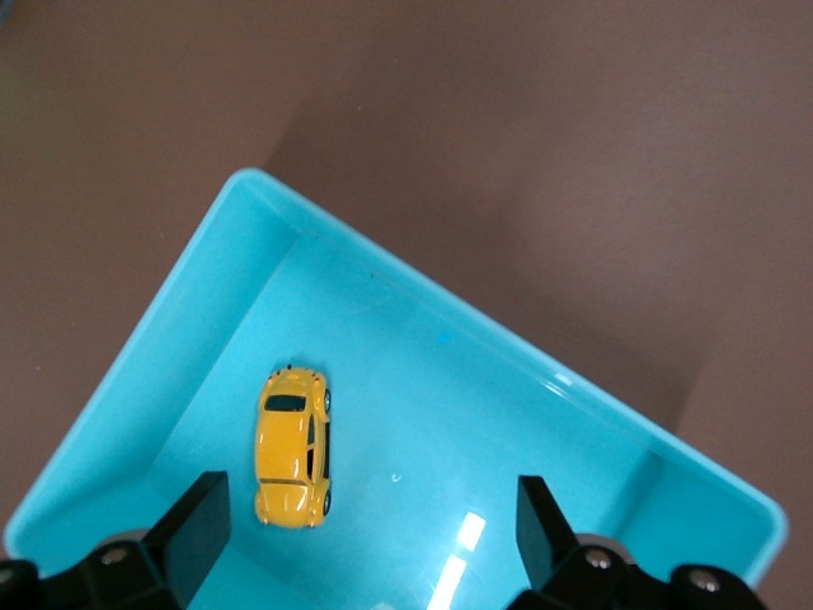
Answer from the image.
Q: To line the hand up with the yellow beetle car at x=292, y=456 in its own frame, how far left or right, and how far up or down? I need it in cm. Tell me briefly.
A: Shift 6.2 centimetres to the left and 5.2 centimetres down.
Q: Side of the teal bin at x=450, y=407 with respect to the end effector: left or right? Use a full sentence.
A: To reach the teal bin at x=450, y=407, the hand has to go right.
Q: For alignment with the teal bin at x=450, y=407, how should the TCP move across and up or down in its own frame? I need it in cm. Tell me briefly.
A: You'd move 4.0 centimetres to the right and 2.9 centimetres down.
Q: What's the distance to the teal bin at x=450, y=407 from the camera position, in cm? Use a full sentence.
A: The distance from the camera to the teal bin at x=450, y=407 is 33.9 centimetres.
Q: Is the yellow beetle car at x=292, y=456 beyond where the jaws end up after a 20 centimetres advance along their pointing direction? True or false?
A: False.
